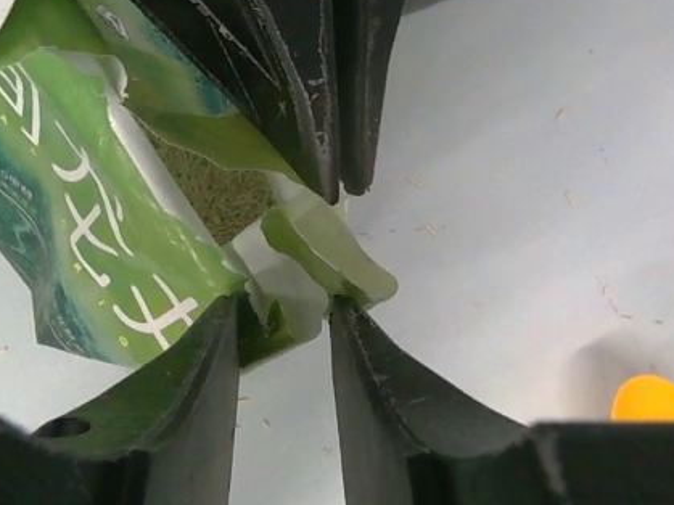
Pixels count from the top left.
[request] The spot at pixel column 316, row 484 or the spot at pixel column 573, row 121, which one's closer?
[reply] spot at pixel column 316, row 484
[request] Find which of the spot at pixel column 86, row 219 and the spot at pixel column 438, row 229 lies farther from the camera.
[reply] spot at pixel column 438, row 229
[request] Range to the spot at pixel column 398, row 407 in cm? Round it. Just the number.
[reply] 8
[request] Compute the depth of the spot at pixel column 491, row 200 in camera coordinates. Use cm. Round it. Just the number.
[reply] 37
